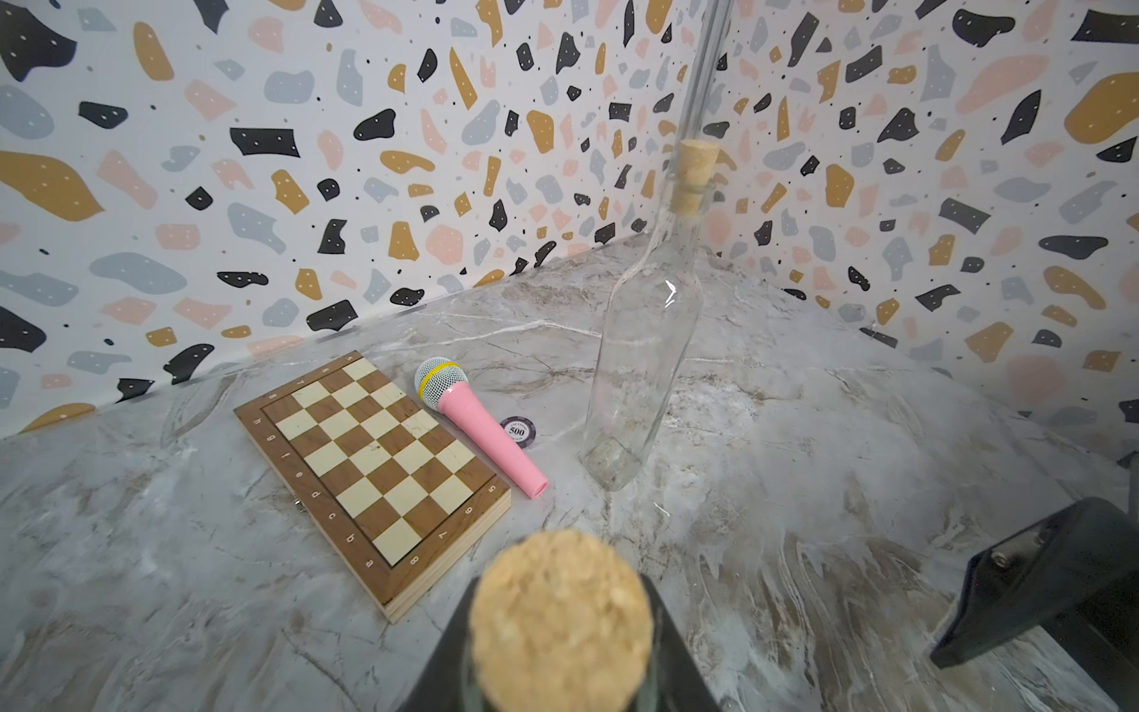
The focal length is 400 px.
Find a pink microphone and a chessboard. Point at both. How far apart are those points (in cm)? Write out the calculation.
Pink microphone: pixel (448, 396), depth ≈ 39.1 cm
Chessboard: pixel (401, 498), depth ≈ 31.9 cm
Offset in the image plane ≈ 7.4 cm
Depth offset = 39.1 - 31.9 = 7.2 cm
Total distance = sqrt(offset in the image plane^2 + depth offset^2) = sqrt(7.4^2 + 7.2^2) = 10.3 cm
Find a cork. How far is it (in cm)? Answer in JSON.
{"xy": [697, 154], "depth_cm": 21.5}
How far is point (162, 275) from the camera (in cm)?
38.5
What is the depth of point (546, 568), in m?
0.08
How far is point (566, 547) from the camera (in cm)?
8.1
